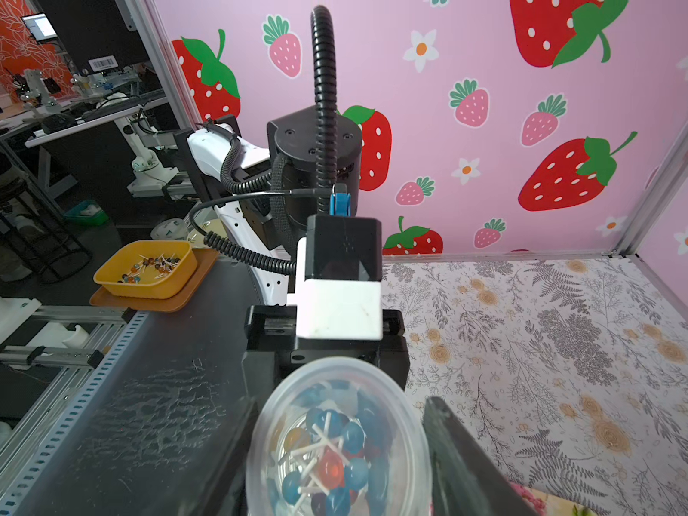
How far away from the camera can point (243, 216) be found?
1.409ft

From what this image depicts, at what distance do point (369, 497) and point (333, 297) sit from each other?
0.062 m

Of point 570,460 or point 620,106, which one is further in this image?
point 620,106

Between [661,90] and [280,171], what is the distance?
0.748 metres

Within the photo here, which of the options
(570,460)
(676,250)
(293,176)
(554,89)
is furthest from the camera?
(676,250)

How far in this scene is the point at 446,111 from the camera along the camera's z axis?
1.944 feet

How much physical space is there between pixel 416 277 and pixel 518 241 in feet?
0.979

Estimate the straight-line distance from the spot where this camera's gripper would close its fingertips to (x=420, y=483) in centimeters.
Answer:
2.9

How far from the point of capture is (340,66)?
0.557m

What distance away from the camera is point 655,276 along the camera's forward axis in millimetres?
666

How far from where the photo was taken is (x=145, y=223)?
1.250m

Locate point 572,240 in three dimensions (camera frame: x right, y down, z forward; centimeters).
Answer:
(59.7, -4.4, 76.7)

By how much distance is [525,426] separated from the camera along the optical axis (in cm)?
48.0

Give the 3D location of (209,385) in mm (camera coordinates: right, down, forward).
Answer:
(-272, 239, 580)

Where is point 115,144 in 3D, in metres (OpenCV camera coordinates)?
(-0.899, -0.416, 1.108)

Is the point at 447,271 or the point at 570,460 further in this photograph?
the point at 447,271

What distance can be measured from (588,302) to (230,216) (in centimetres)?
74.3

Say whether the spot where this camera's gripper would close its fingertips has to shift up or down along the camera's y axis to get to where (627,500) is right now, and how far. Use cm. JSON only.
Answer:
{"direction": "down", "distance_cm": 26.0}

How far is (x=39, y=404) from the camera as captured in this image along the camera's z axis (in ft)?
1.926

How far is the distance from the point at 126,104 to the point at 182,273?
421 mm

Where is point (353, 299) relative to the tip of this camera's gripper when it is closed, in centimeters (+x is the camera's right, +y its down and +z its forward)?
(0.5, -3.3, 2.5)

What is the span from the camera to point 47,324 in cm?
74.9

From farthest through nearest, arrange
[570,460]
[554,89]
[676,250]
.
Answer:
[676,250], [554,89], [570,460]

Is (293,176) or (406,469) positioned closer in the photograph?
(406,469)

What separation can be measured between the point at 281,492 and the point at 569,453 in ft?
1.839

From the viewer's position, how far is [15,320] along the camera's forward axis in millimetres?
716

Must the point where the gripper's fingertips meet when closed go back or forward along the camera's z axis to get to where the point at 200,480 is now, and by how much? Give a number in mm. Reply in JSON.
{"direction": "back", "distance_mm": 38}
